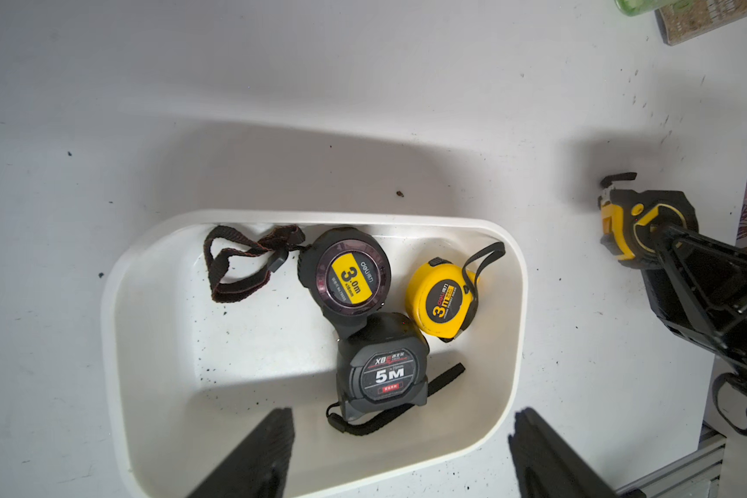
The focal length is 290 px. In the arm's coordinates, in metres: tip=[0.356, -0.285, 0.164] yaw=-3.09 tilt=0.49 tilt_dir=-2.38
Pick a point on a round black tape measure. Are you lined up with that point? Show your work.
Round black tape measure: at (346, 279)
Spot straight below the gripper: (342, 309)
Gap right in the image ≈ 0.004 m
Gap up in the image ≈ 0.019 m
Image right, in the arm's axes = (cos(yaw), sin(yaw)) = (cos(-3.09), sin(-3.09)) = (-0.999, -0.052)
Image up, in the arm's axes = (-sin(yaw), cos(yaw)) = (0.052, -0.999)
Move = gap right * image right + gap up * image up = 0.004 * (-0.999, -0.052) + 0.019 * (0.052, -0.999) = (-0.003, -0.019) m
New position = tip + move = (0.356, -0.285) + (-0.003, -0.019) = (0.353, -0.304) m
Distance to move = sqrt((-0.003)^2 + (-0.019)^2) = 0.019 m
Lined up (within 0.02 m)? 0.019 < 0.02, so yes
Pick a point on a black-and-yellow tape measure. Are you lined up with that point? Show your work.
Black-and-yellow tape measure: at (631, 224)
Spot straight below the gripper: (342, 309)
Gap right in the image ≈ 0.242 m
Gap up in the image ≈ 0.049 m
Image right, in the arm's axes = (cos(yaw), sin(yaw)) = (cos(-3.09), sin(-3.09)) = (-0.999, -0.052)
Image up, in the arm's axes = (-sin(yaw), cos(yaw)) = (0.052, -0.999)
Move = gap right * image right + gap up * image up = 0.242 * (-0.999, -0.052) + 0.049 * (0.052, -0.999) = (-0.239, -0.062) m
New position = tip + move = (0.356, -0.285) + (-0.239, -0.062) = (0.117, -0.347) m
Distance to move = sqrt((-0.239)^2 + (-0.062)^2) = 0.247 m
Lined up (within 0.02 m)? 0.247 >= 0.02, so no
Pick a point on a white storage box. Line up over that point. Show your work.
White storage box: at (194, 342)
Spot straight below the gripper: (342, 309)
Gap right in the image ≈ -0.094 m
Gap up in the image ≈ -0.022 m
Image right, in the arm's axes = (cos(yaw), sin(yaw)) = (cos(-3.09), sin(-3.09)) = (-0.999, -0.052)
Image up, in the arm's axes = (-sin(yaw), cos(yaw)) = (0.052, -0.999)
Move = gap right * image right + gap up * image up = -0.094 * (-0.999, -0.052) + (-0.022) * (0.052, -0.999) = (0.093, 0.027) m
New position = tip + move = (0.356, -0.285) + (0.093, 0.027) = (0.449, -0.258) m
Distance to move = sqrt(0.093^2 + 0.027^2) = 0.097 m
Lined up to begin with (within 0.02 m)? 0.097 >= 0.02, so no
